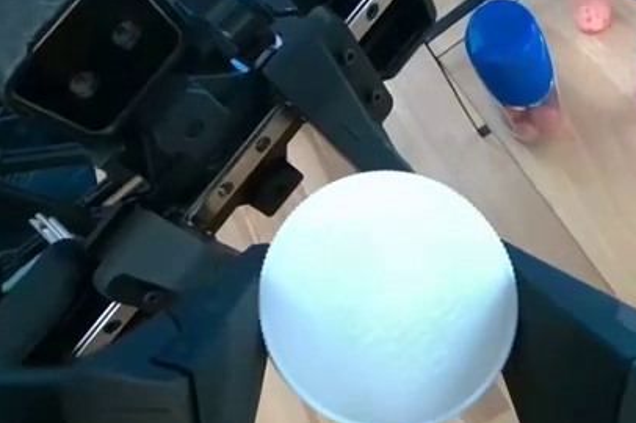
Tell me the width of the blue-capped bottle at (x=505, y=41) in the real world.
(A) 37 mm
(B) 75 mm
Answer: A
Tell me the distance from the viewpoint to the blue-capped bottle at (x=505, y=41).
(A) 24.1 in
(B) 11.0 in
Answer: B
